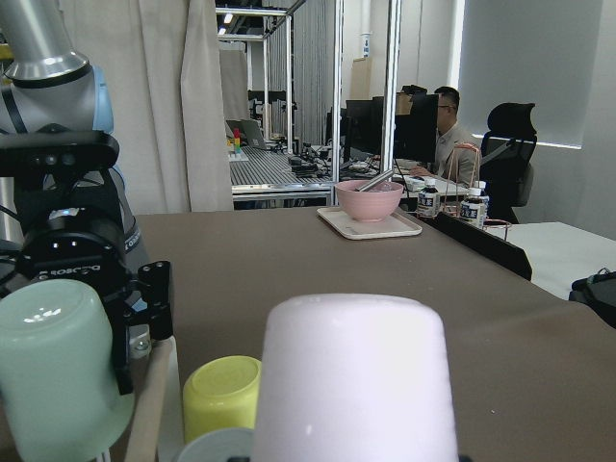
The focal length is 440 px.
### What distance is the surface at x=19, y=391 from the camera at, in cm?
Somewhere near 22.1 cm.

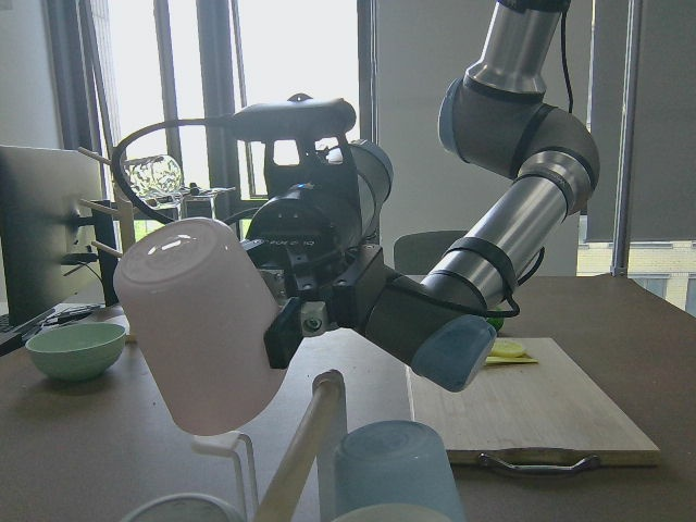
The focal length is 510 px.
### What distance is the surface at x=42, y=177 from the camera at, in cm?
Somewhere near 100.5 cm.

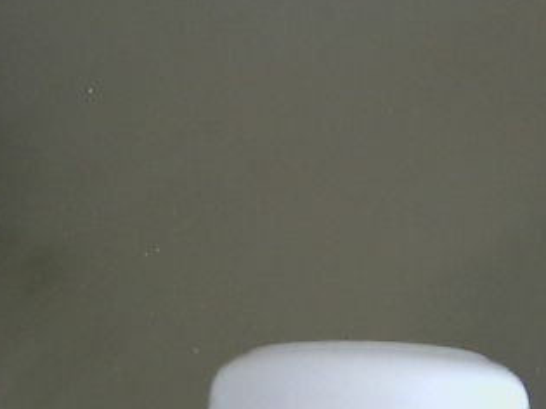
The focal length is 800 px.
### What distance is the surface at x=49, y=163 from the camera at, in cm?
Somewhere near 43.2 cm.

